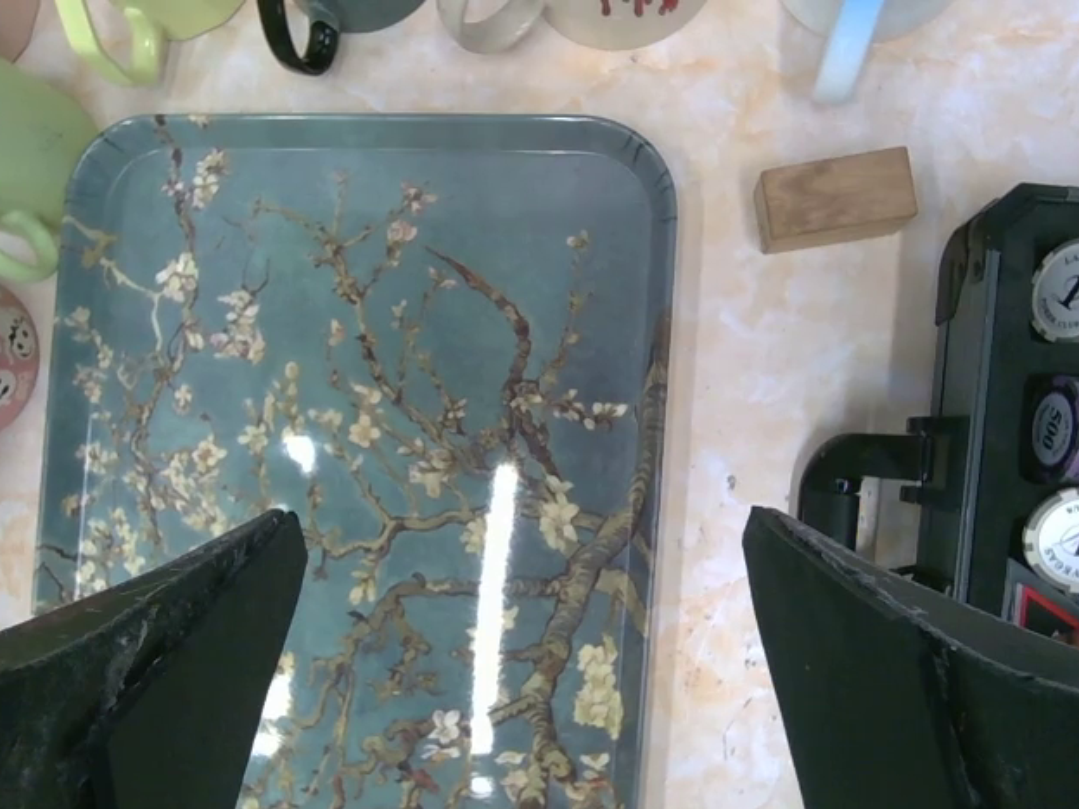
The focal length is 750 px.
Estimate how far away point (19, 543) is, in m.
0.398
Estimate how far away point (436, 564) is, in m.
0.356
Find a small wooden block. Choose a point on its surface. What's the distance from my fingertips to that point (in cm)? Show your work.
Where the fingertips would meet: pixel (521, 523), depth ≈ 14.9 cm
Small wooden block: pixel (834, 199), depth ≈ 31.2 cm
Ahead = object depth − fingertip depth = 31.2 − 14.9 = 16.3 cm
Right of the fingertips ≈ 12.7 cm
Down from the fingertips ≈ -11.3 cm
Distance = √(ahead² + right² + down²) = √(16.3² + 12.7² + (-11.3)²) = 23.6 cm
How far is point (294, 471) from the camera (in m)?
0.368
